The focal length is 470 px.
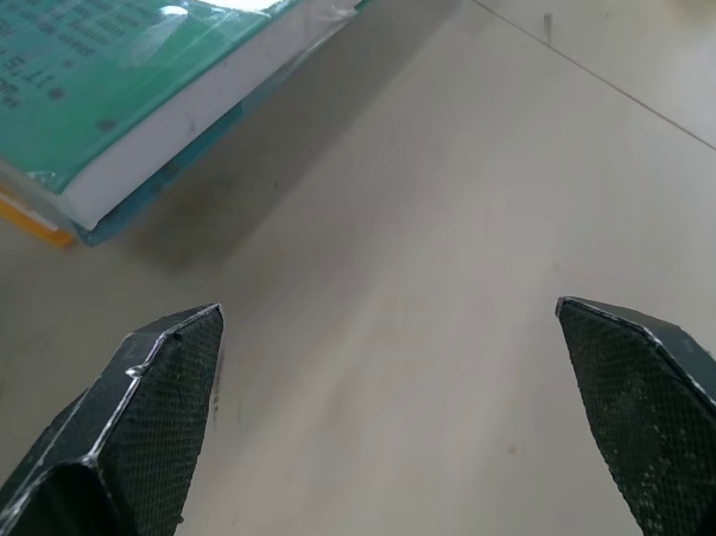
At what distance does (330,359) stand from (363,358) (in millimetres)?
12

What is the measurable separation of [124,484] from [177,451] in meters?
0.015

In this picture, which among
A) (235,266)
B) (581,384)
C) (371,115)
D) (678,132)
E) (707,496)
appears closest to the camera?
(707,496)

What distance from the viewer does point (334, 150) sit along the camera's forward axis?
202 millimetres

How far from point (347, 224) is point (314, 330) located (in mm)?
46

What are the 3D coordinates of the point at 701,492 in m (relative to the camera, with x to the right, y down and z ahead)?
(0.045, 0.030, 0.062)

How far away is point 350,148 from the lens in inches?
8.06

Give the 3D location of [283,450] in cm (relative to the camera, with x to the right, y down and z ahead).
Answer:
(-2.3, 5.7, 14.5)

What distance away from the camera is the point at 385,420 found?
0.158 meters

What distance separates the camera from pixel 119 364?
0.069 metres

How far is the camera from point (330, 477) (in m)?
0.146

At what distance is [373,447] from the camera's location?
153 mm

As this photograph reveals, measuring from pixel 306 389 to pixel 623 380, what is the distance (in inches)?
3.99

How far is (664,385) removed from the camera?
2.73 inches

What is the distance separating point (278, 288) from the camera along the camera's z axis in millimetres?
168

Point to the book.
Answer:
(118, 51)

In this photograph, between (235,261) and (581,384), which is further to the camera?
(235,261)

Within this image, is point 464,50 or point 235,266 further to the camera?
point 464,50
